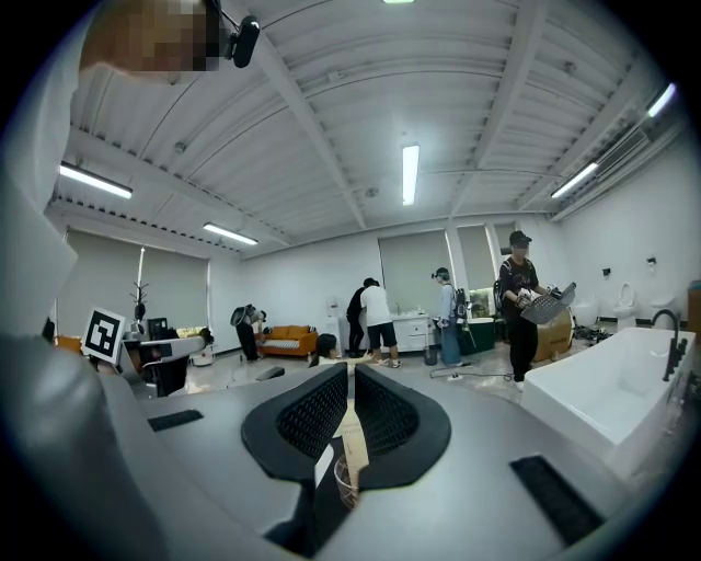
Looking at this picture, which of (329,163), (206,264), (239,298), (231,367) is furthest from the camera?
(239,298)

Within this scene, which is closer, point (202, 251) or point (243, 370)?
point (243, 370)

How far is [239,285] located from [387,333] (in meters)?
4.201

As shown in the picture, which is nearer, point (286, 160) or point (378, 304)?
point (286, 160)

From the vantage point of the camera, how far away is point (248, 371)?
2.473m

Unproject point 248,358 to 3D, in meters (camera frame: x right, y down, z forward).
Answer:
(-2.202, 1.575, 3.002)

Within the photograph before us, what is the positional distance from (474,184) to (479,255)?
1.467 metres

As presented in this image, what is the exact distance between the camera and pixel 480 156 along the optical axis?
144.2 centimetres

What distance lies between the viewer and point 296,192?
2.287m

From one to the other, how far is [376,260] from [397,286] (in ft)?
2.346

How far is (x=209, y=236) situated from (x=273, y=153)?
2.851 m

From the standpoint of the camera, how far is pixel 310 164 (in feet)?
5.864

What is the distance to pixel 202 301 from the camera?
324.6 cm

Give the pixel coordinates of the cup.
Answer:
(344,482)

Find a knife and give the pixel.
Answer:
[352,433]

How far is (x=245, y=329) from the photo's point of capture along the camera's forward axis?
296.9 centimetres

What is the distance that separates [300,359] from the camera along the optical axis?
3.064 meters

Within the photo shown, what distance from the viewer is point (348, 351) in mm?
3290

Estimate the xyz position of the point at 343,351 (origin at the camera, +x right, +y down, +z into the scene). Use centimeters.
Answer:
(-18.7, 141.5, 336.6)
